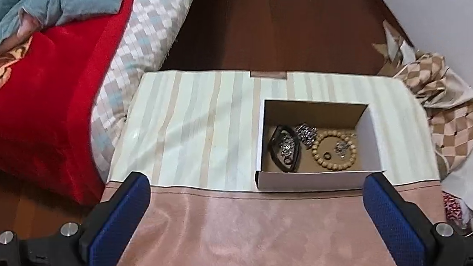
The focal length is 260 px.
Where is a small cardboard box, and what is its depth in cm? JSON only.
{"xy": [343, 117], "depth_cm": 41.6}
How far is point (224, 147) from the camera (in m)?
0.417
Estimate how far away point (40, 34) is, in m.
0.535
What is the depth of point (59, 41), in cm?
51.3
